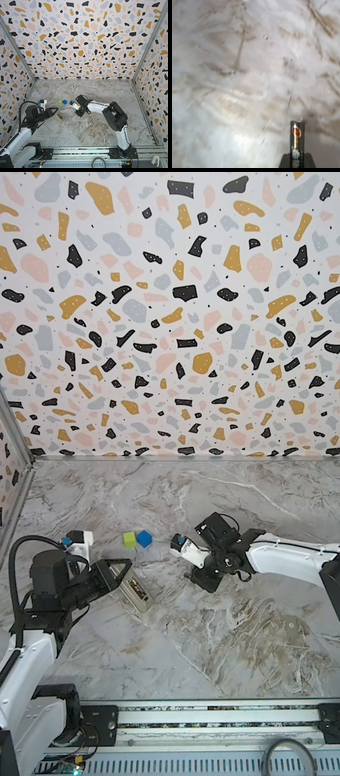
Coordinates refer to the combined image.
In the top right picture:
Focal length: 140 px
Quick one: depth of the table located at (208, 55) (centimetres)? 13.6
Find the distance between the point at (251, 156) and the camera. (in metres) 0.119
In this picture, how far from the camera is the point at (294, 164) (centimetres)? 8.4
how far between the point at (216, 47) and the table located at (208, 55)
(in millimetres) 9
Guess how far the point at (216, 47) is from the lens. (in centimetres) 13.4
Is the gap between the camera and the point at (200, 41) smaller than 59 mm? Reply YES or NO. NO.
